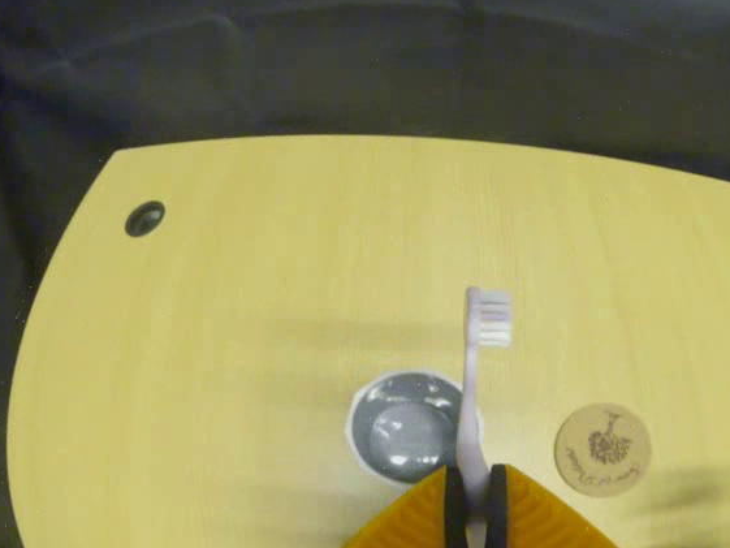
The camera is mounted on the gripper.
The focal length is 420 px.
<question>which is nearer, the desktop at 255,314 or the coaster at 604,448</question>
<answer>the coaster</answer>
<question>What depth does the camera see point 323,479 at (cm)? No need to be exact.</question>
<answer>31 cm</answer>
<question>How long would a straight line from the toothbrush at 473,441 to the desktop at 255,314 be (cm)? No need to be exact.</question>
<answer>32 cm</answer>
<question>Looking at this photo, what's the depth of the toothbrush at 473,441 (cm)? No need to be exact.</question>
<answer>14 cm</answer>
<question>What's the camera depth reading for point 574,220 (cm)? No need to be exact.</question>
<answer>45 cm</answer>
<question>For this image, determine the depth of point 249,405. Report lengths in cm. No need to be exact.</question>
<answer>35 cm</answer>
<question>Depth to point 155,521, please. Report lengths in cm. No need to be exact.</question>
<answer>29 cm</answer>
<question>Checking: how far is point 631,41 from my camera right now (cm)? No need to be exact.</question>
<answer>39 cm</answer>
